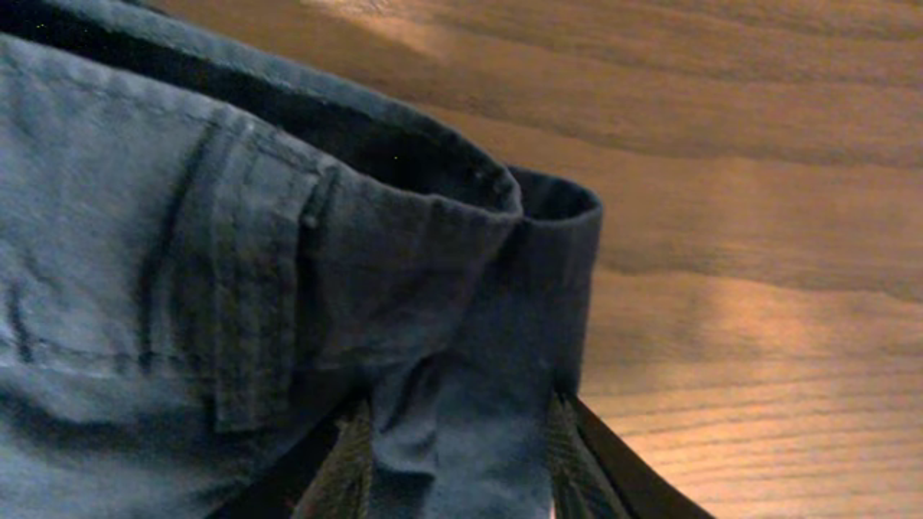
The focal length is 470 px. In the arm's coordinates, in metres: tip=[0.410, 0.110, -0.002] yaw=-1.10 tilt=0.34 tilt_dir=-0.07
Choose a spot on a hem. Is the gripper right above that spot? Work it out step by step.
Hem: at (476, 361)
Where the gripper would land: (451, 416)
Offset right in the picture: about 0.004 m
Offset up in the picture: about 0.012 m
Picture right, in the arm's axes = (cos(yaw), sin(yaw)) = (cos(-1.10), sin(-1.10)) = (0.454, -0.891)
Picture up, in the arm's axes = (-sin(yaw), cos(yaw)) = (0.891, 0.454)
Move = offset right * picture right + offset up * picture up = 0.004 * (0.454, -0.891) + 0.012 * (0.891, 0.454) = (0.013, 0.002) m
Target = tip + move = (0.410, 0.110) + (0.013, 0.002) = (0.423, 0.112) m
Length of the move = sqrt(0.013^2 + 0.002^2) = 0.013 m
Lined up (within 0.02 m)? 0.013 < 0.02, so yes
